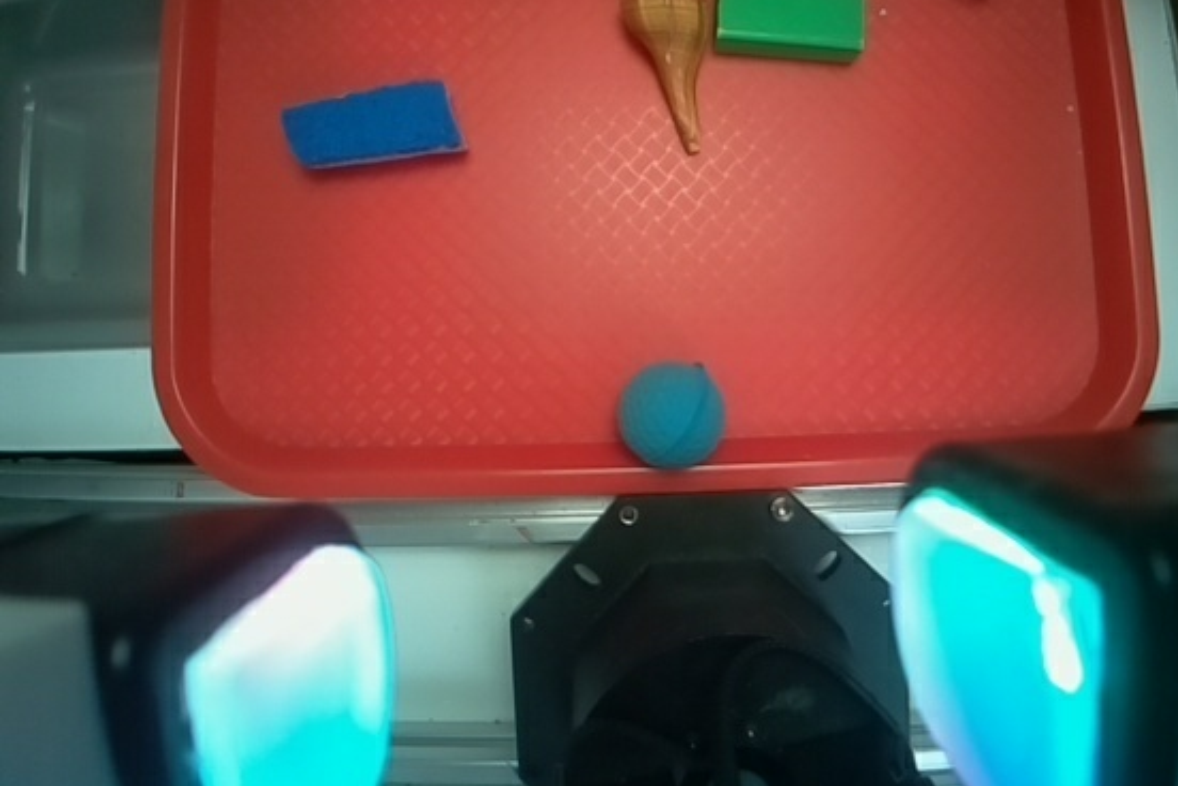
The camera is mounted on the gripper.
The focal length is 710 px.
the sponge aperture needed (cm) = 3
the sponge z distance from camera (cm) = 27
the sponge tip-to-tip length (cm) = 7
